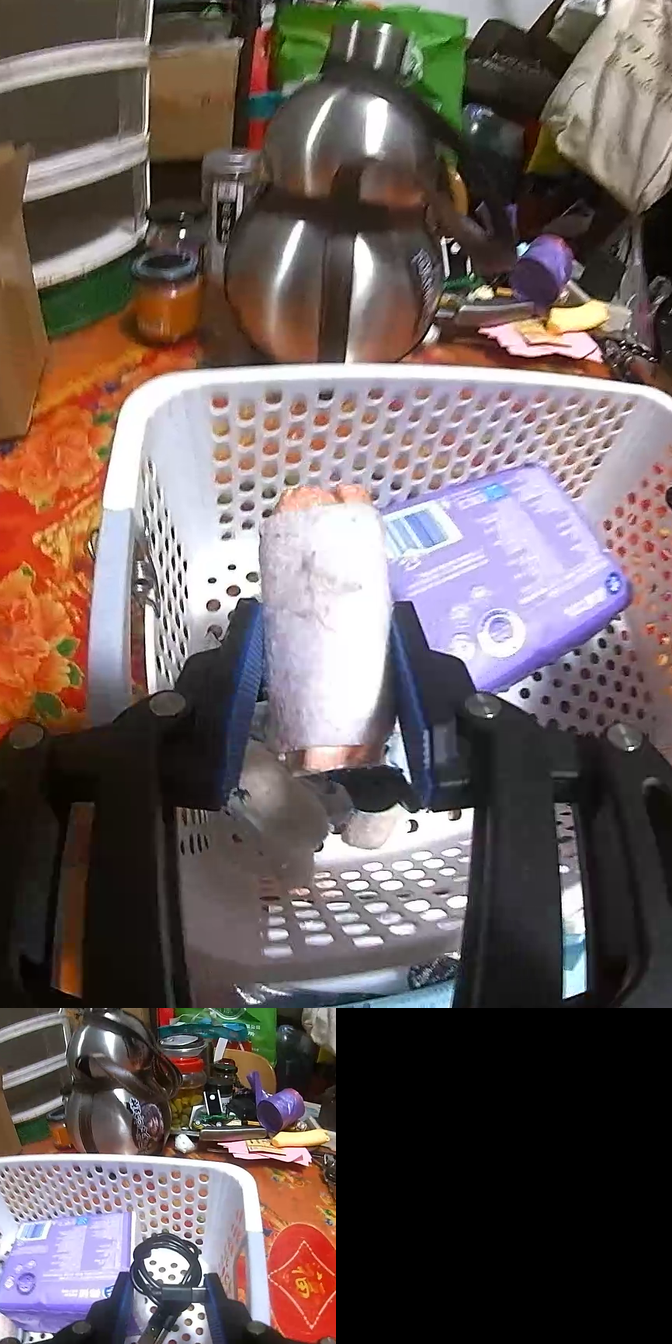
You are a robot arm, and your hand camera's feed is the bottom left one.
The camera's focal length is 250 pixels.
1. What's the distance from my viewpoint to the red-and-orange floral cloth near (325, 1261) in millimetres? Format: JSON
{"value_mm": 253}
2. The spot at (316, 1094) or the purple tissue pack near (73, 1261), farther from camera? Format: JSON
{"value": "spot at (316, 1094)"}
3. Give me the depth of the spot at (155, 1080). I need it in millimetres. Format: JSON
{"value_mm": 287}
4. Seen from the camera, which is farther off, the spot at (177, 1164) or the spot at (280, 1048)? Format: JSON
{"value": "spot at (280, 1048)"}
